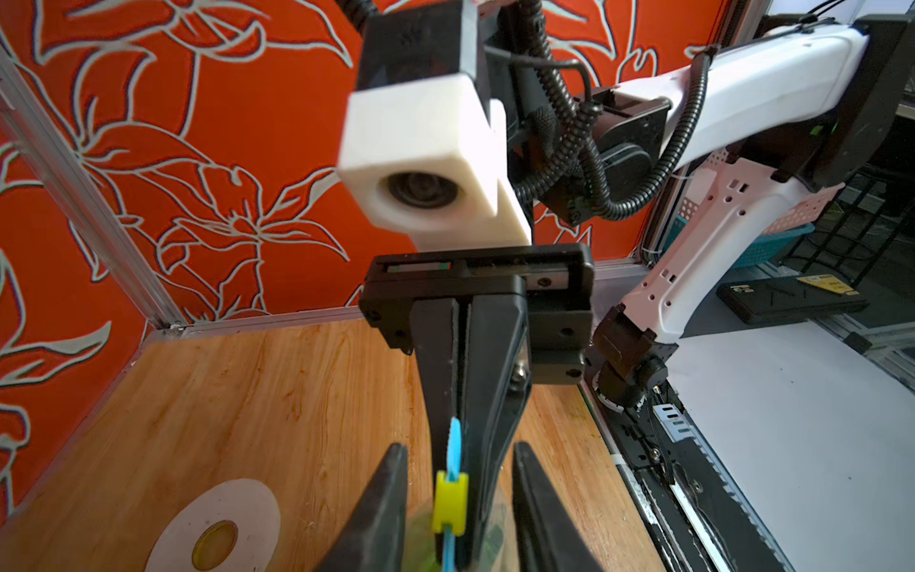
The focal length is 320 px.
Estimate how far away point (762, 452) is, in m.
0.431
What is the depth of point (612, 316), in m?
0.430
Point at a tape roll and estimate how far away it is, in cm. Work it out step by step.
Pixel: (230, 519)
Edges: (167, 525), (279, 525)
Span in pixels = 279 - 167 = 112 px
True span ≈ 12.4 cm
Depth = focal length * true span / span in pixels = 320 * 12.4 / 112 = 35.4 cm
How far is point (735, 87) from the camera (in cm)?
22.4
